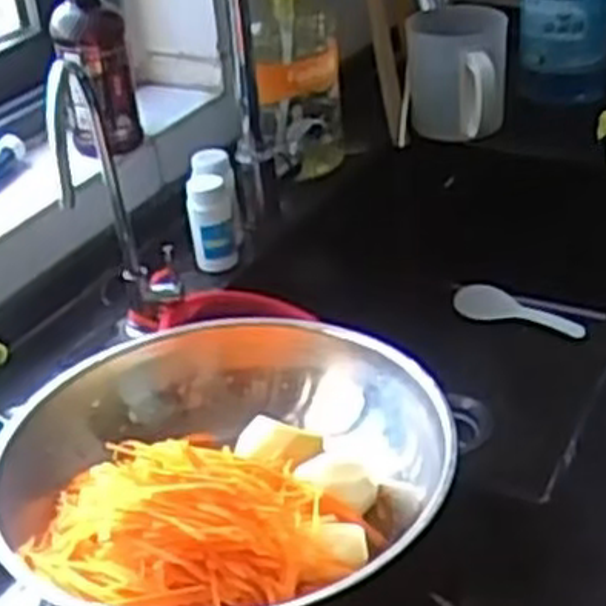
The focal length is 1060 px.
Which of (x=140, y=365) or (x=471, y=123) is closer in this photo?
(x=140, y=365)

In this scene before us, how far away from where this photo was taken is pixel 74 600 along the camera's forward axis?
1.999 feet

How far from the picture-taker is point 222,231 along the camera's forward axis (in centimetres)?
105.7

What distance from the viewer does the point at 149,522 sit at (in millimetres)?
633

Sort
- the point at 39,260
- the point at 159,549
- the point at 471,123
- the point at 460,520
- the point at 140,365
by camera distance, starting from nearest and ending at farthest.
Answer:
1. the point at 159,549
2. the point at 460,520
3. the point at 140,365
4. the point at 39,260
5. the point at 471,123

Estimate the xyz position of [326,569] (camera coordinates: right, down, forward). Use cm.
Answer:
(1.5, 16.9, 66.7)

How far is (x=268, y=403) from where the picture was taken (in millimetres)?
846

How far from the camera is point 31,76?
1220mm

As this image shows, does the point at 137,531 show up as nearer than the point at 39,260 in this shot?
Yes

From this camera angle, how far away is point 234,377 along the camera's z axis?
0.83 m

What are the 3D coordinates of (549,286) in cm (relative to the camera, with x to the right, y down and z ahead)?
(31.4, -2.0, 133.2)

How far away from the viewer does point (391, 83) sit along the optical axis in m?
1.59

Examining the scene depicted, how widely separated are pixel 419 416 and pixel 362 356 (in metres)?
0.08

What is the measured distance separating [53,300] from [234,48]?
1.209ft

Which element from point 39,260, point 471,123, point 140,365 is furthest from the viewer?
point 471,123

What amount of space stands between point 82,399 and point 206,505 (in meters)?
0.20

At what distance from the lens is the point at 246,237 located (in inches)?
43.88

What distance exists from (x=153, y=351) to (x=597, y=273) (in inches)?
27.14

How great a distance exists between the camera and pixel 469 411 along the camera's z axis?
1166mm

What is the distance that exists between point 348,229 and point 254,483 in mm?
652

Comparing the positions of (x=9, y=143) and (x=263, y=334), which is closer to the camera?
(x=263, y=334)

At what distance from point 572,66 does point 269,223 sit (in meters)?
0.48

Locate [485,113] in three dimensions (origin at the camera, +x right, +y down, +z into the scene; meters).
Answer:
(0.223, -0.231, 1.288)
